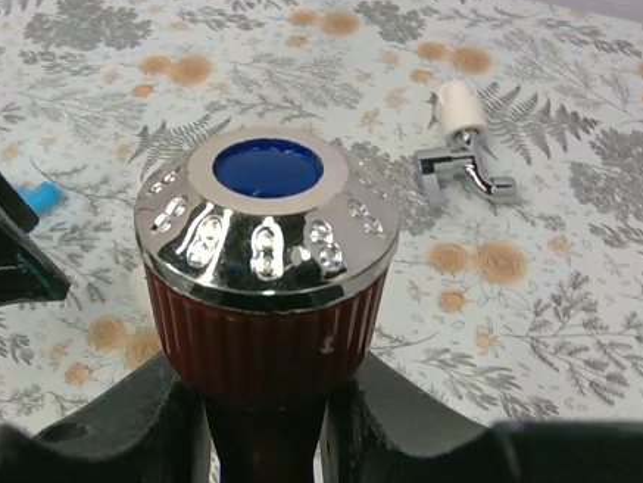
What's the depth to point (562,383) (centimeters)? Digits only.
42.5
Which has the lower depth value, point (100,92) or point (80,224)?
point (80,224)
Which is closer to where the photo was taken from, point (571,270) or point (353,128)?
point (571,270)
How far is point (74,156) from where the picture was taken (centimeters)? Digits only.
54.1
